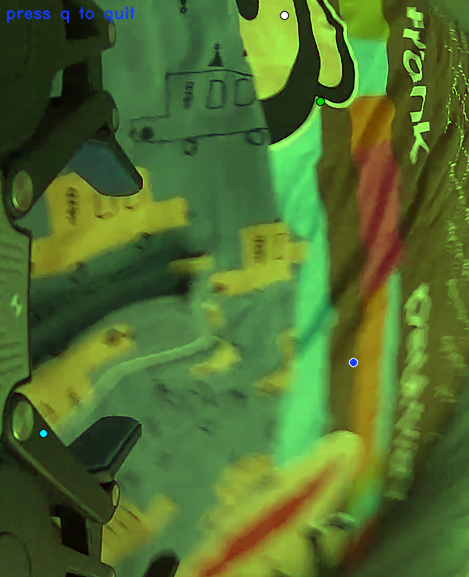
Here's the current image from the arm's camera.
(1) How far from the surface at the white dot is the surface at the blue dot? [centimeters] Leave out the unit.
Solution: 32
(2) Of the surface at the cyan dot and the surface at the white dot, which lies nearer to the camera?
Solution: surface at the cyan dot
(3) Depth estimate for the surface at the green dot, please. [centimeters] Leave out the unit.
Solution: 28
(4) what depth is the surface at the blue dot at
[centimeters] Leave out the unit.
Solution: 38
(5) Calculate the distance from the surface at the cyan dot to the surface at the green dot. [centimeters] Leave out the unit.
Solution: 30
